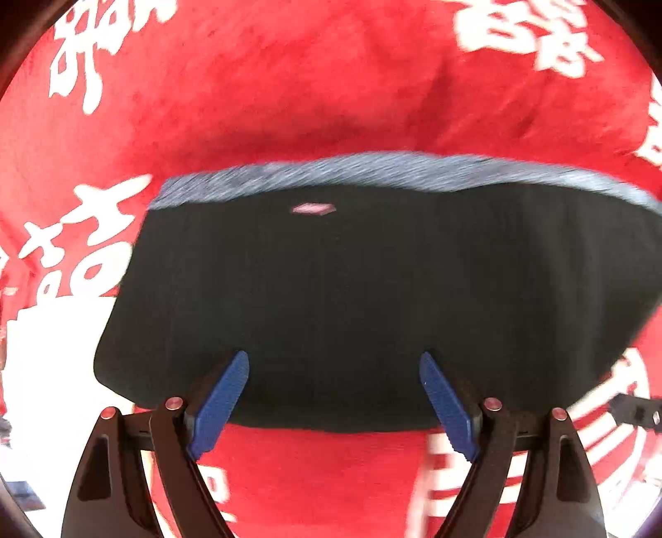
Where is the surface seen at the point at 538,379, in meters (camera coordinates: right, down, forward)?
(0.122, 0.058, 0.105)

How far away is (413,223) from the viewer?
15.0 centimetres

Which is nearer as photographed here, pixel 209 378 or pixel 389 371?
pixel 209 378

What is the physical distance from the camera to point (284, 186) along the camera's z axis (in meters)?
0.164

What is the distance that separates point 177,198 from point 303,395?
173 mm

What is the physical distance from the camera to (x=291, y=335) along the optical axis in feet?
0.438

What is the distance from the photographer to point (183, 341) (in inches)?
5.23

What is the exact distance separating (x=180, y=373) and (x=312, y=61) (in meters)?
0.205

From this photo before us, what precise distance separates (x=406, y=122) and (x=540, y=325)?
164 mm

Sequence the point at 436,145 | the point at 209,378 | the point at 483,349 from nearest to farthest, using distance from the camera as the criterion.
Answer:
the point at 209,378 → the point at 483,349 → the point at 436,145

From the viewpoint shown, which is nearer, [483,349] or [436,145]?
[483,349]

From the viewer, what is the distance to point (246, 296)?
0.466 feet

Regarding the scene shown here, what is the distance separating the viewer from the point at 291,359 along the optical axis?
129 mm

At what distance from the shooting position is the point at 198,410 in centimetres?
6.7

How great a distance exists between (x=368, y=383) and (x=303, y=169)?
0.140 metres

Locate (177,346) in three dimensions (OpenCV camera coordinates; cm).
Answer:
(-9.4, 4.0, 13.2)

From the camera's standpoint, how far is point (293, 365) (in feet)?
0.421

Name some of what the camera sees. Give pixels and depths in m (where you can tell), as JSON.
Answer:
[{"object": "black pants", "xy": [331, 298], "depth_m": 0.139}, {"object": "grey-blue waistband", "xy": [372, 172], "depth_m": 0.162}, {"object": "red blanket", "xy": [290, 83]}, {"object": "small pink tag", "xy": [313, 209], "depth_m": 0.157}]
